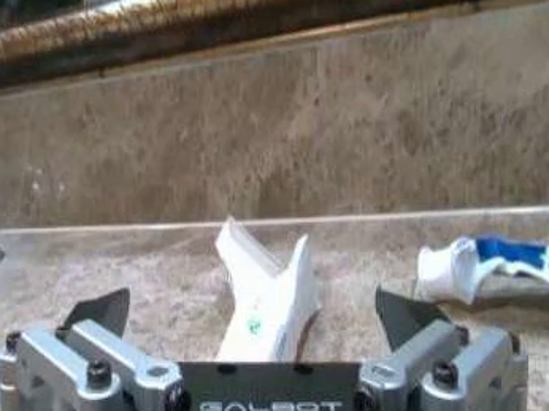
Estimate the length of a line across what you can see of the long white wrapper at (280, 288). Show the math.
Real size ≈ 5.9 cm
Endpoints: (231, 289), (317, 288)
Size in the image = √((317 − 231)² + (289 − 288)²) = 86 px
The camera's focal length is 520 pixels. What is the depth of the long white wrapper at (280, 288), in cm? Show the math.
Depth = focal length × real size / size in the image = 520 × 5.9 / 86 = 35.7 cm
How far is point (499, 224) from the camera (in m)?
0.406
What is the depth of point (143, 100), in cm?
51.6
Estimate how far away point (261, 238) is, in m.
0.474
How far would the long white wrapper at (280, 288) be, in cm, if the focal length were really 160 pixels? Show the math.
Depth = focal length × real size / size in the image = 160 × 5.9 / 86 = 11.0 cm
